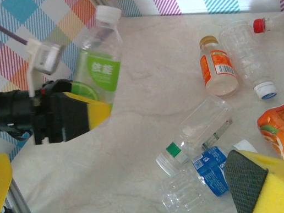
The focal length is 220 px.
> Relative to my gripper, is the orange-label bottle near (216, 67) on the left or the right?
Right.
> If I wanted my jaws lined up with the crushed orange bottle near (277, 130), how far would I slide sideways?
Right by 9.0 inches.
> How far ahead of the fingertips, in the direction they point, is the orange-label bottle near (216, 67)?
12.6 inches.
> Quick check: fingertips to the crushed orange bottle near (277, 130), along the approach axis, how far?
6.9 inches.
